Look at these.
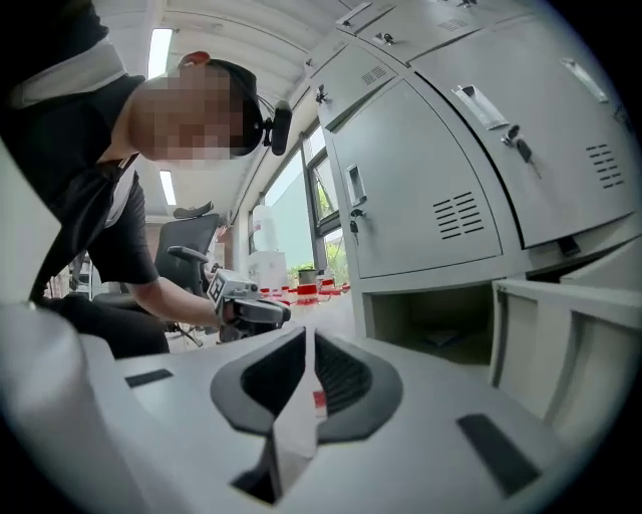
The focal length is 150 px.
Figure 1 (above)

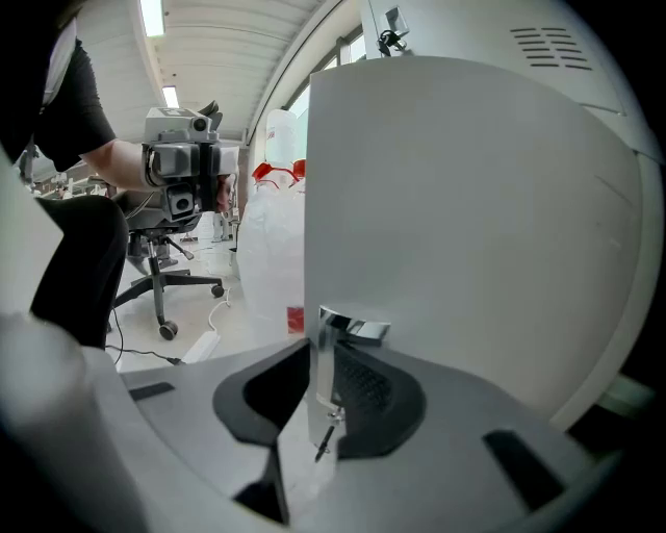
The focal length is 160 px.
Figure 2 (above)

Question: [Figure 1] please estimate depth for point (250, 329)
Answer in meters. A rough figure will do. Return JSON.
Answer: {"answer_m": 0.3}

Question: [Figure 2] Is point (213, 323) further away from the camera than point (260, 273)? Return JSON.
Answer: {"answer": true}

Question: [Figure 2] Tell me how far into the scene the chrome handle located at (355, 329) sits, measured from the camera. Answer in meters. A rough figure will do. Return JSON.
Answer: {"answer_m": 0.1}

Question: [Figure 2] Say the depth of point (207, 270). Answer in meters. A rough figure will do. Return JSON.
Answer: {"answer_m": 1.2}

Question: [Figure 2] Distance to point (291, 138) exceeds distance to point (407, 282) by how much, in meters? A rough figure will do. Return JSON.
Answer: {"answer_m": 1.0}

